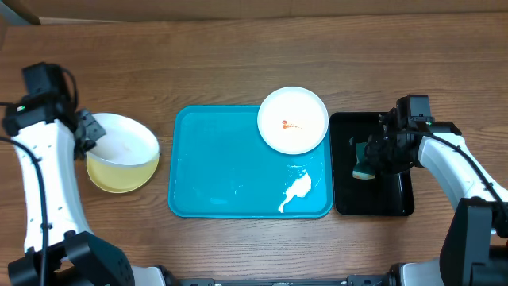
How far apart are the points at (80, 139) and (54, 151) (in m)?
0.18
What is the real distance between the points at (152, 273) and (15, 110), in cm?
35.1
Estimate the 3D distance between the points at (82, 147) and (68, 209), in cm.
27.1
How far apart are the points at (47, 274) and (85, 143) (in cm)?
28.1
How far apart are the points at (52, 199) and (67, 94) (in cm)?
23.1
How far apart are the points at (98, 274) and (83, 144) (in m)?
0.32
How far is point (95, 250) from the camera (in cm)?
40.8
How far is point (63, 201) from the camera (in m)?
0.43
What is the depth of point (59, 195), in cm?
43.7
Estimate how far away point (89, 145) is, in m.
0.68
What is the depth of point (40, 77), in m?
0.57
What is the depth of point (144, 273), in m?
0.62
